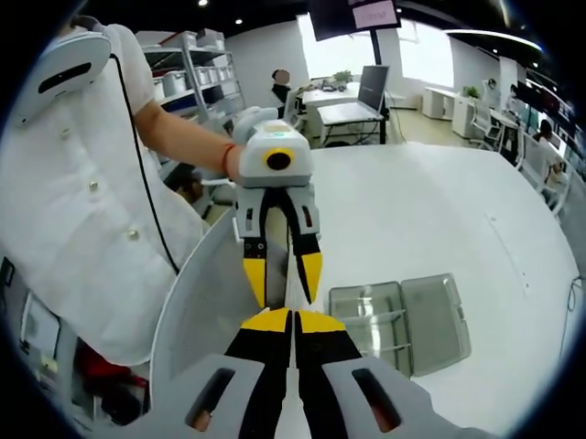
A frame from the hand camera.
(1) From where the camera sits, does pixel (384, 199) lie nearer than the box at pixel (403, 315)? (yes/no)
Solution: No.
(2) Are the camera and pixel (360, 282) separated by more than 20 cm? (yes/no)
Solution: Yes.
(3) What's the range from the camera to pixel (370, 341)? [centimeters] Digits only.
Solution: 25
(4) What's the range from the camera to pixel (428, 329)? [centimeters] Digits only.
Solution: 21
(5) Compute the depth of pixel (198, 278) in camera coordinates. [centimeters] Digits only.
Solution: 25
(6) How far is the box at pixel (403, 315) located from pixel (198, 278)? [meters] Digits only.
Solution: 0.31
